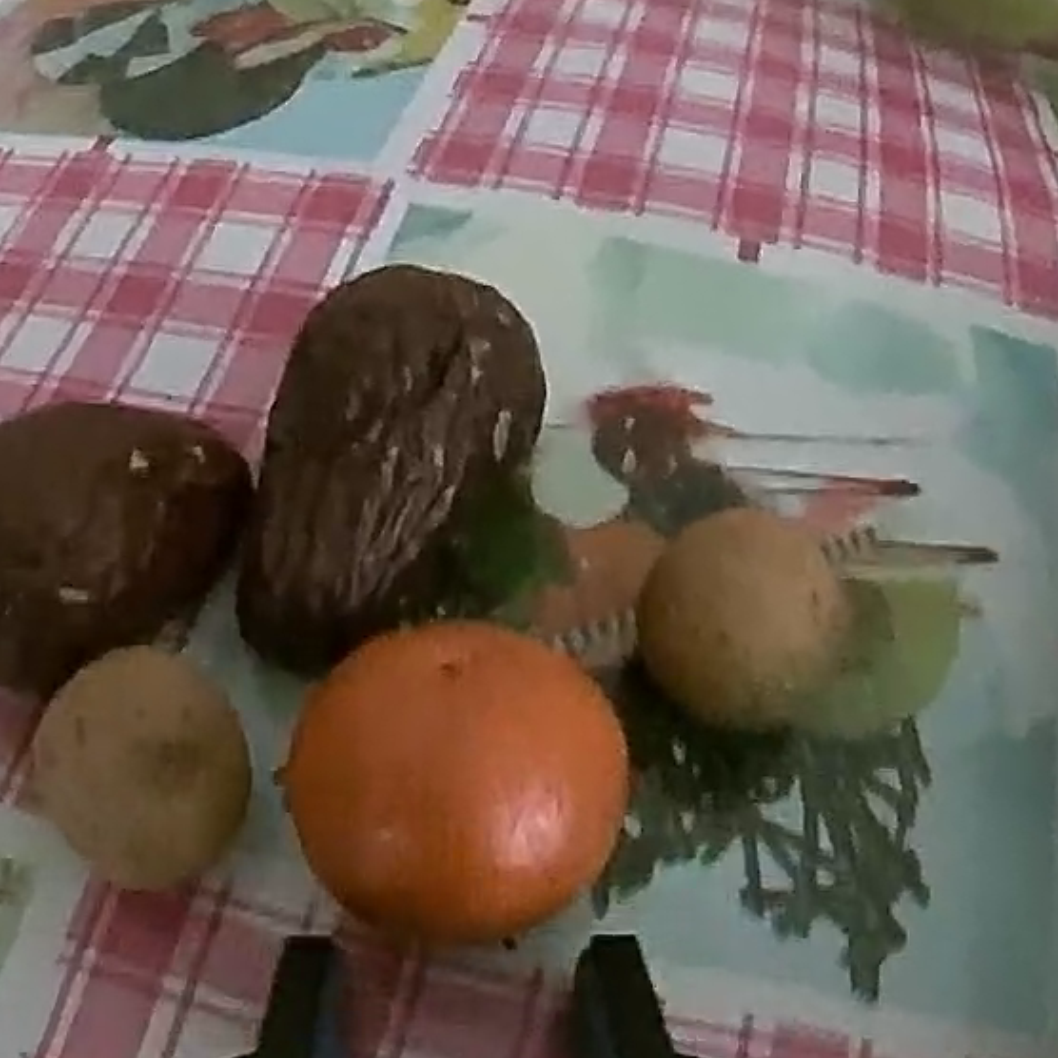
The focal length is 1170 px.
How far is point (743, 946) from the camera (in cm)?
12.9
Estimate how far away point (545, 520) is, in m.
0.158
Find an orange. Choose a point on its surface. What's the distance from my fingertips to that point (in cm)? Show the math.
Where the fingertips would meet: at (456, 995), depth ≈ 12.9 cm
Orange: at (457, 771), depth ≈ 10.9 cm
Ahead = object depth - fingertip depth = 10.9 - 12.9 = -2.0 cm
Right of the fingertips ≈ 0.0 cm
Down from the fingertips ≈ -2.7 cm
Total distance = √(ahead² + right² + down²) = √((-2.0)² + 0.0² + (-2.7)²) = 3.4 cm
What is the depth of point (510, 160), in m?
0.193
